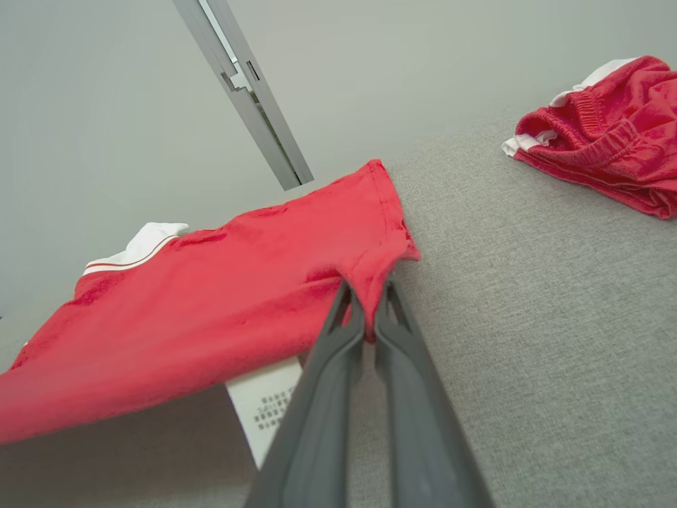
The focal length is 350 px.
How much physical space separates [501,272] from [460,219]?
6.5 centimetres

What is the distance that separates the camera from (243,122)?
70.5 centimetres

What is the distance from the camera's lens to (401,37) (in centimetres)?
61.1

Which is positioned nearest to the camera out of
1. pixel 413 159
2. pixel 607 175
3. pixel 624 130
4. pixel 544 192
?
pixel 624 130

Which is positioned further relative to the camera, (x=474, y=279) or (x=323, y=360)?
(x=474, y=279)

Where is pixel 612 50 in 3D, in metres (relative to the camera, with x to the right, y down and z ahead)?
(0.524, -0.390, 0.614)

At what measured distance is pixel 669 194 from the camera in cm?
19.4

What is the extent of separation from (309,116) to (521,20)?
1.391ft

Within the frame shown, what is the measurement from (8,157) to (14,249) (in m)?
0.268

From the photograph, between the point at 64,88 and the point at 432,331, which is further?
the point at 64,88

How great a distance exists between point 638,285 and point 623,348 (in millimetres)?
42

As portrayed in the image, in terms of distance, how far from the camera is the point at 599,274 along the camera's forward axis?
0.190m

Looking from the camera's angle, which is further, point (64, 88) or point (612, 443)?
point (64, 88)

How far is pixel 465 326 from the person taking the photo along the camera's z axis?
0.660 ft

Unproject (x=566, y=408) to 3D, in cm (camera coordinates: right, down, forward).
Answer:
(10.6, 7.2, 15.4)

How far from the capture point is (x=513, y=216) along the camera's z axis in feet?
0.817

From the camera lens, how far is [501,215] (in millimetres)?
255

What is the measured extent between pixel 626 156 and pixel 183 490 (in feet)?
1.086

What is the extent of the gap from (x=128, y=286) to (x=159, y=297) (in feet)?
0.234

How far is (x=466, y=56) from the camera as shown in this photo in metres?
0.628

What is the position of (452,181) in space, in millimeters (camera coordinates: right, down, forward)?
(105, -67, 315)

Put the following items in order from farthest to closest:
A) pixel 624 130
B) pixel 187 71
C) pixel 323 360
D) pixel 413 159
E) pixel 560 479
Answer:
1. pixel 187 71
2. pixel 413 159
3. pixel 624 130
4. pixel 560 479
5. pixel 323 360

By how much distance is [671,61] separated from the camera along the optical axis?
619mm
